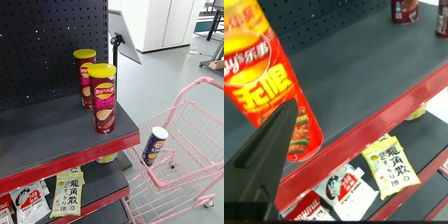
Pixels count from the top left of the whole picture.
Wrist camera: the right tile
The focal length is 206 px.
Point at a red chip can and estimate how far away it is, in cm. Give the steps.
Location: (256, 81)
Opposite edges: (224, 91), (278, 39)
Apparent size = sqrt((278 - 224)^2 + (91 - 39)^2) = 75 px
Actual size ≈ 7.0 cm
Distance from the camera = focal length * actual size / apparent size = 206 * 7.0 / 75 = 19.2 cm
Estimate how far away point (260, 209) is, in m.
0.063
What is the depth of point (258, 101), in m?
0.205
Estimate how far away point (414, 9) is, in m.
0.487
